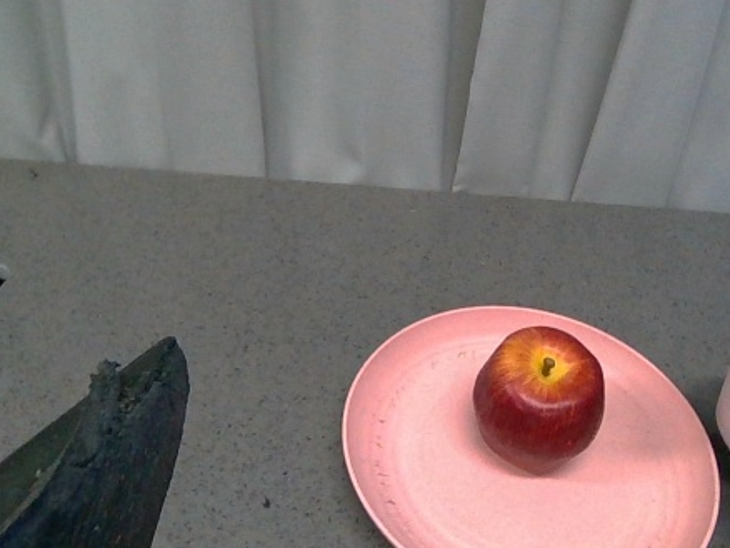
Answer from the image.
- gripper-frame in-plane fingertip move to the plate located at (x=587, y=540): right: 10 cm, down: 27 cm
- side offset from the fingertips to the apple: right: 7 cm
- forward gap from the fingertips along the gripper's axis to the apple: 21 cm
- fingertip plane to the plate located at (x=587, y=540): 16 cm
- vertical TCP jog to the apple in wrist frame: down: 20 cm
